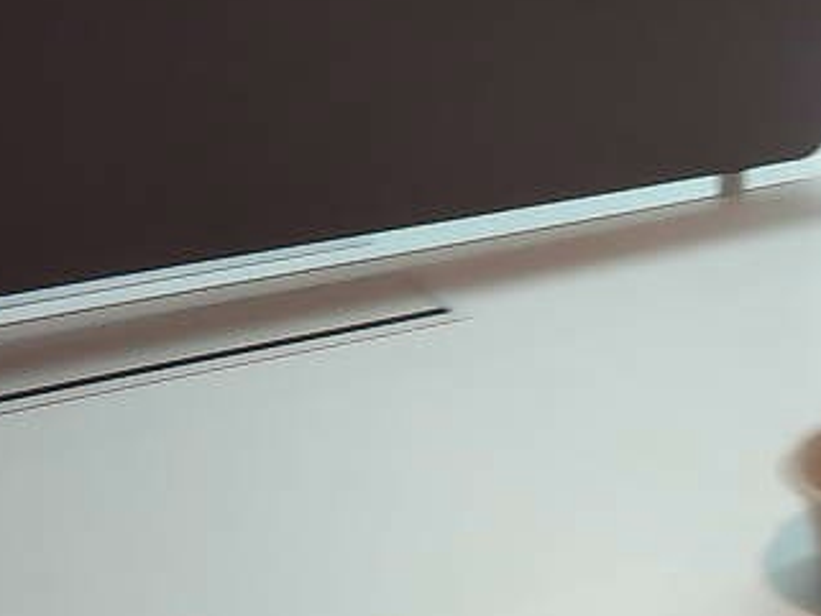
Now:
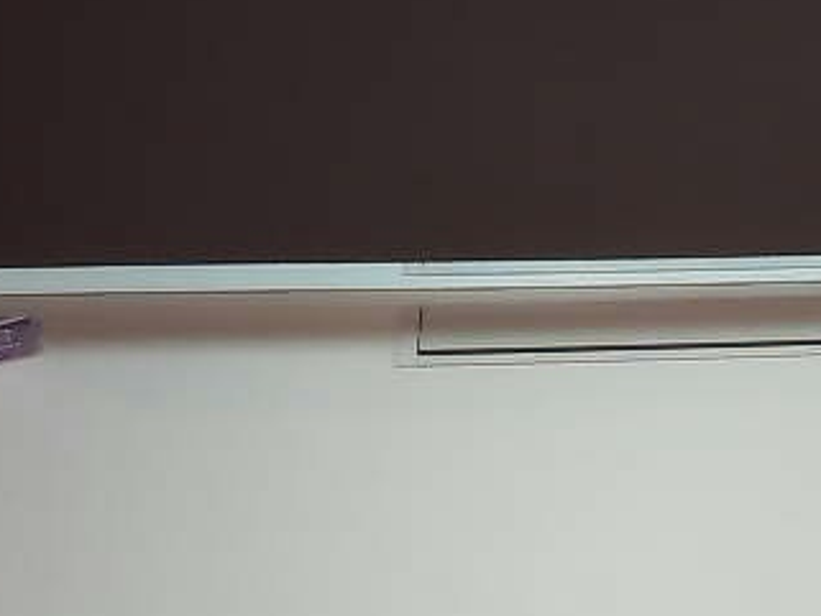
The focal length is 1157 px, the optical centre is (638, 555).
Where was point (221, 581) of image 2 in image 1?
out of view
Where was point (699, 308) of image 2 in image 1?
[132, 329]
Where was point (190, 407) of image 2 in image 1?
out of view
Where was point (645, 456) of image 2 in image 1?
[67, 509]
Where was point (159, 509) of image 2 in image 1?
out of view
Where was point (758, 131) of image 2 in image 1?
[147, 139]
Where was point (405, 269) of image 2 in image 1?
out of view
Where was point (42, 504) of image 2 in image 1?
out of view
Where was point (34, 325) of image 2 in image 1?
out of view
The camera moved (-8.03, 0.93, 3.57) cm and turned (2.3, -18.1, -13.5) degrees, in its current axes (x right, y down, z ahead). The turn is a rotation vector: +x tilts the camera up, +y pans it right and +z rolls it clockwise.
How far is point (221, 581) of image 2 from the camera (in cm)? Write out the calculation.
Match in image 1: out of view, so can't triangulate
Depth ≈ 46.0 cm
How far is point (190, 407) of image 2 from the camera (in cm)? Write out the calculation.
Match in image 1: out of view, so can't triangulate
Depth ≈ 61.6 cm
